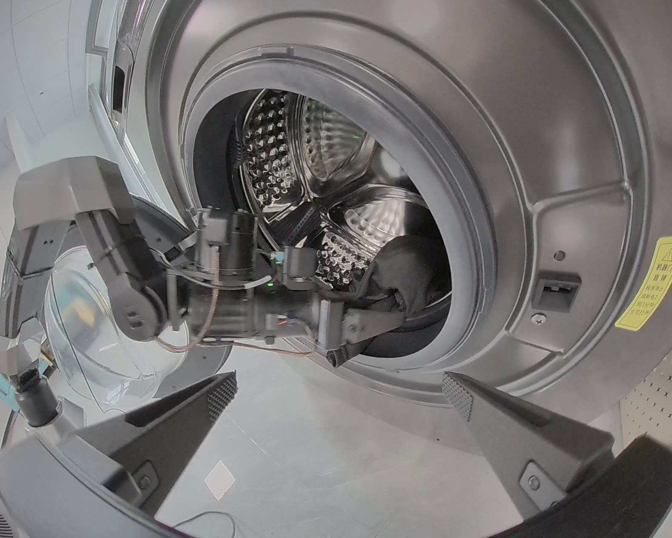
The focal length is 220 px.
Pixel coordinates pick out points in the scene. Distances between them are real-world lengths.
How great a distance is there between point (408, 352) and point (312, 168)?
436 millimetres

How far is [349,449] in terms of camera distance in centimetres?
40.2

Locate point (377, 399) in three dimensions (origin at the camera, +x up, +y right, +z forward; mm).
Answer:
(-222, 71, 340)

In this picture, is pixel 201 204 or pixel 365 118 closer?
pixel 365 118

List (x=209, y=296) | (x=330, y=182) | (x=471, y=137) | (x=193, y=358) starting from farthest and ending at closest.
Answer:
1. (x=330, y=182)
2. (x=193, y=358)
3. (x=209, y=296)
4. (x=471, y=137)

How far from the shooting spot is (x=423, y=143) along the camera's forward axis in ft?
0.240

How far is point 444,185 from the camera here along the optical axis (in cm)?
7.9

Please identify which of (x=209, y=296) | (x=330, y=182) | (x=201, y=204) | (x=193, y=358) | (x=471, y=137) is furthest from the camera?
(x=330, y=182)

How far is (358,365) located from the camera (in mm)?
309

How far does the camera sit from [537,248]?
72mm

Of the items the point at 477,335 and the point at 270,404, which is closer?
the point at 477,335

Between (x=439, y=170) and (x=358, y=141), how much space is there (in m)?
0.355

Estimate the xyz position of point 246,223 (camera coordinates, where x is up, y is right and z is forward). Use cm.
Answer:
(3.8, -7.5, 17.6)

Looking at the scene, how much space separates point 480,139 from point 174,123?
259mm

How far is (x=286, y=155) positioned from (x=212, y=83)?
36.8cm

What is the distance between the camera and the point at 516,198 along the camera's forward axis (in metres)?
0.067

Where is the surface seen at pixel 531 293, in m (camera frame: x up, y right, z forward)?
(-0.013, 0.097, 0.087)

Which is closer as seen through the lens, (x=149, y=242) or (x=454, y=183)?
(x=454, y=183)

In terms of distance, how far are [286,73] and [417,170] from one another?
0.248 ft

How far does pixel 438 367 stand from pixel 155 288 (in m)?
0.259

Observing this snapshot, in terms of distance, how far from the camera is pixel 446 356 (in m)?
0.156

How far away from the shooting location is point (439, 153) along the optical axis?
7.2 centimetres

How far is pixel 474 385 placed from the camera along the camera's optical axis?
7.2cm
